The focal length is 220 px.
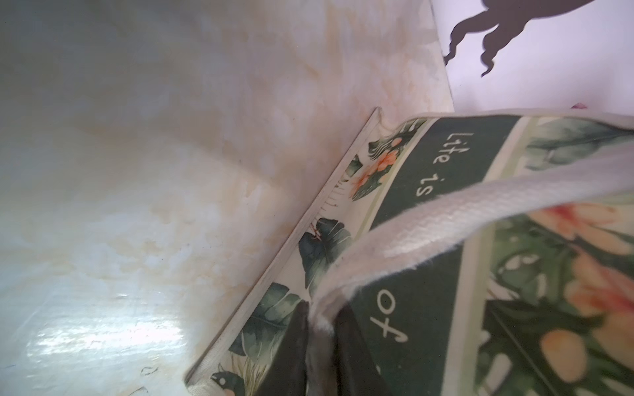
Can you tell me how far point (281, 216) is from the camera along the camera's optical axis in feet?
0.623

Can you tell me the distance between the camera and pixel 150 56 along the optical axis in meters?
0.112

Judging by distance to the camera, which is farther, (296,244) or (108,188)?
(296,244)

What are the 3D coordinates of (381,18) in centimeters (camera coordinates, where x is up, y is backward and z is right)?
(17.7, -24.8, 6.8)

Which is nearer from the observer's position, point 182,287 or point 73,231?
point 73,231

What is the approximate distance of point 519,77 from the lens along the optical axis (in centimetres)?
43.9

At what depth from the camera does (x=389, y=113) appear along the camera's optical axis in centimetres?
29.5

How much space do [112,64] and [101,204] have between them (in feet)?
0.203

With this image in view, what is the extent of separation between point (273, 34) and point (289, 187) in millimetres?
108

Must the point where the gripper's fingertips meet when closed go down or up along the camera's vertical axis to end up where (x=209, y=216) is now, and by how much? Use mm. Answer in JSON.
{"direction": "up", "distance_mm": 34}

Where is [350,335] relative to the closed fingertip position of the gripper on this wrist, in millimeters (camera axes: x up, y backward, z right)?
(7, 23, 10)

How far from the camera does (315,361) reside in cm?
7.3

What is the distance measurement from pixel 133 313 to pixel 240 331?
77 millimetres

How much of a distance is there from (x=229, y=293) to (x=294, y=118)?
0.449 ft

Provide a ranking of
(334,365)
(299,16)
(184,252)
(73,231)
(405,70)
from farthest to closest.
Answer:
1. (405,70)
2. (299,16)
3. (184,252)
4. (73,231)
5. (334,365)

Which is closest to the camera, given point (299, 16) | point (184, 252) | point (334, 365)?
point (334, 365)

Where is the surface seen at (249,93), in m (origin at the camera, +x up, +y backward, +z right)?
(0.061, -0.152, -0.049)

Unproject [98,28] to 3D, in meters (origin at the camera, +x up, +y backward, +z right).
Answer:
(0.066, -0.098, -0.099)

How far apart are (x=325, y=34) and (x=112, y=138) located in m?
0.170

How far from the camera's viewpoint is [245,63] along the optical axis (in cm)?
14.7

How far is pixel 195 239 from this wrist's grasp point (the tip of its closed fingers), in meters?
0.095

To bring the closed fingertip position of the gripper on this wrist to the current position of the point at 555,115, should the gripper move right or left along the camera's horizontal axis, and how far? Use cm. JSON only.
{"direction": "right", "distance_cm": 15.7}

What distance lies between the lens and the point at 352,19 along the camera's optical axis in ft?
0.703

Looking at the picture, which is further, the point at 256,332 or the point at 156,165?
the point at 256,332

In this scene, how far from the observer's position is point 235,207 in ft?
0.520

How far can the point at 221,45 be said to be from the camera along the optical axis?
0.443 feet
